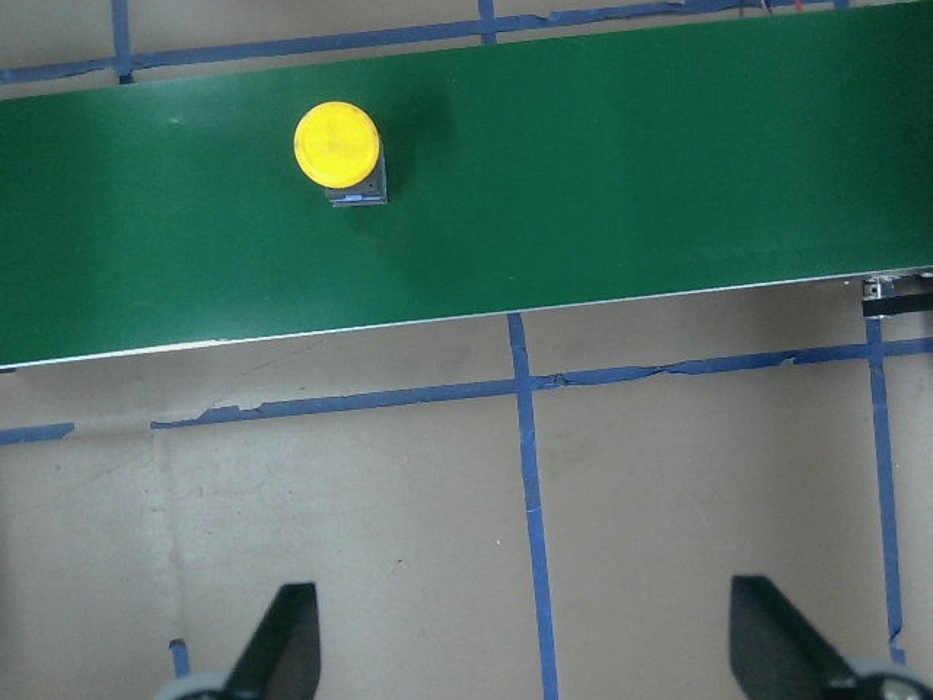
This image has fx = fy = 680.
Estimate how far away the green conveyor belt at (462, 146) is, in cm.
38.4
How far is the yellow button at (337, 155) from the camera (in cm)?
31.2
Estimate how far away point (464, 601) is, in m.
0.459
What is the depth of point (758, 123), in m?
0.380
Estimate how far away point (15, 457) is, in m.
0.453
